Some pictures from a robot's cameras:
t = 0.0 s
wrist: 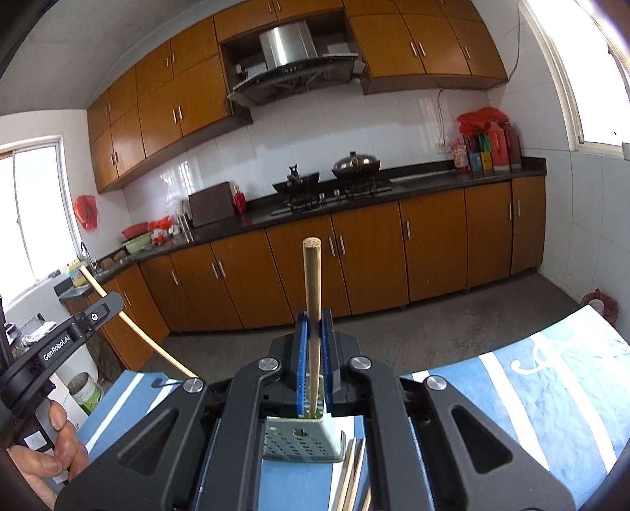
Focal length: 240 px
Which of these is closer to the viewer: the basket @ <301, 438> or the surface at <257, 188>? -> Measured from the camera, the closer of the basket @ <301, 438> and the surface at <257, 188> is the basket @ <301, 438>.
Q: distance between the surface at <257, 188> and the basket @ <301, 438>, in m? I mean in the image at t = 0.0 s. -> distance from the surface at <257, 188> to the basket @ <301, 438> is roughly 1.87 metres
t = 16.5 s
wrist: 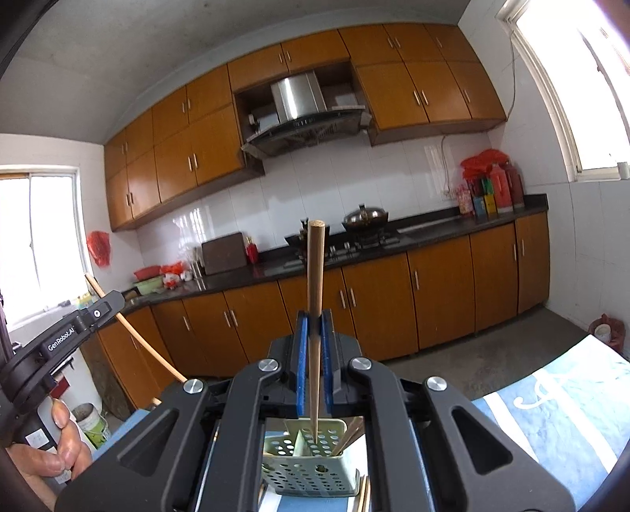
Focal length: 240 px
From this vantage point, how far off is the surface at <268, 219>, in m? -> The distance from the camera to the surface at <268, 219> is 1.97 metres.
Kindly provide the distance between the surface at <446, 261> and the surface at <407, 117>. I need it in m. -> The surface at <446, 261> and the surface at <407, 117> are 0.97 metres apart.
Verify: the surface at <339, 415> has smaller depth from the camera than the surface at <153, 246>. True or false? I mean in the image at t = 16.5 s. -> True.
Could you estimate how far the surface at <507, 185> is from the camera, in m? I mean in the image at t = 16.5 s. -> The camera is separated from the surface at <507, 185> by 1.29 metres.
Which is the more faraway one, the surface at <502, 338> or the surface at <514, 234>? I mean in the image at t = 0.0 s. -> Of the surface at <502, 338> and the surface at <514, 234>, the more distant from the viewpoint is the surface at <514, 234>.
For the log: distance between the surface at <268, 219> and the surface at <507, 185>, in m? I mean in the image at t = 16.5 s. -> Measured in 3D, the distance from the surface at <268, 219> to the surface at <507, 185> is 1.91 metres.
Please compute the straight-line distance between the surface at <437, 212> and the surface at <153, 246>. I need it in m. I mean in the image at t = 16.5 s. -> The surface at <153, 246> lies at a distance from the surface at <437, 212> of about 2.76 metres.
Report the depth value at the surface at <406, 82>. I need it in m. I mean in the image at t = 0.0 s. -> Relative to the camera, the surface at <406, 82> sits at a depth of 1.30 metres.
